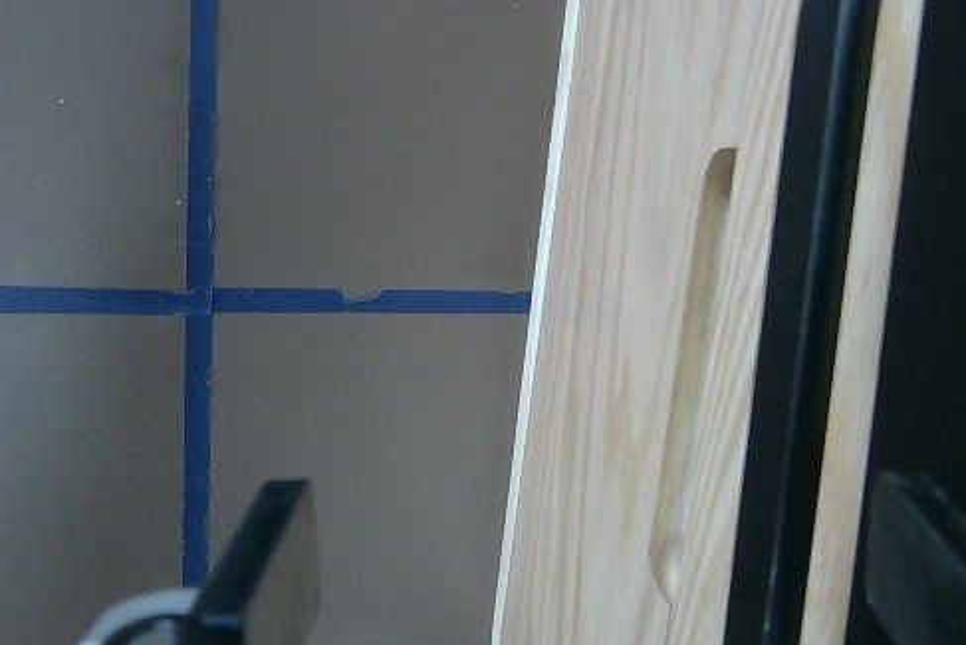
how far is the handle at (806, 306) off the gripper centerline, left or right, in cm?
3.1 centimetres right.
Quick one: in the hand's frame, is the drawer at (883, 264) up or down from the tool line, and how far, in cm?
3.9 centimetres up.
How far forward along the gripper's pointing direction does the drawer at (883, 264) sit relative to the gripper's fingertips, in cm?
2.1 centimetres.
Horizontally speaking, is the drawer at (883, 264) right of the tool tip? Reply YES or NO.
YES.
